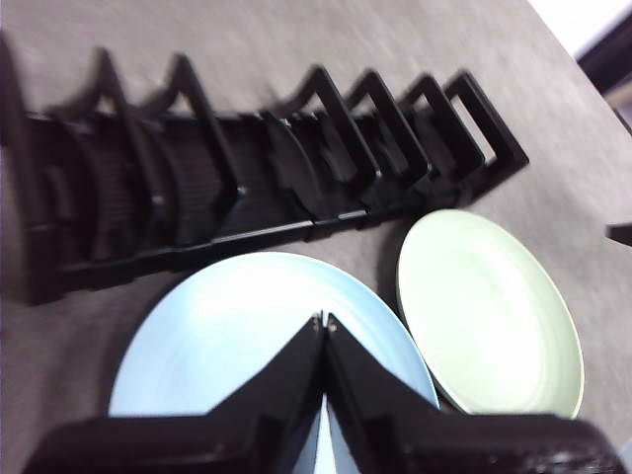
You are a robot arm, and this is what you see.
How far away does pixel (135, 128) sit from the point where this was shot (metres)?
0.234 m
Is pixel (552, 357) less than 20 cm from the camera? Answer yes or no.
no
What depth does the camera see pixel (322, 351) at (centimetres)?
11.0 cm
